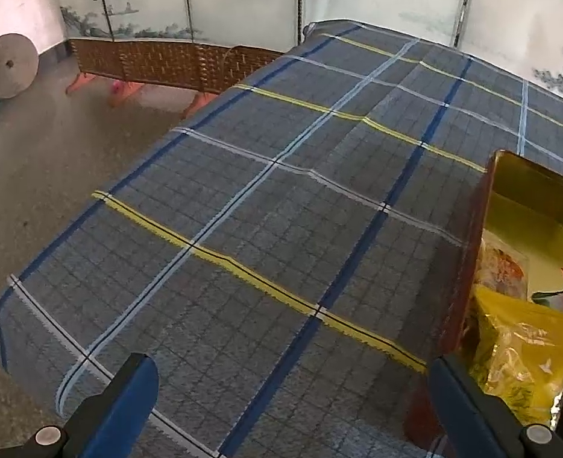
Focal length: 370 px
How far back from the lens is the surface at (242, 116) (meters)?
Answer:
0.377
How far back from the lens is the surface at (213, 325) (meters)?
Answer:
0.221
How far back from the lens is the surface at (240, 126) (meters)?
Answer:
0.365
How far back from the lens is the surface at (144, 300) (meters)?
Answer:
0.233
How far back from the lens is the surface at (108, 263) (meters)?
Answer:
0.253
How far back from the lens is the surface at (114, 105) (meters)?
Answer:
1.672
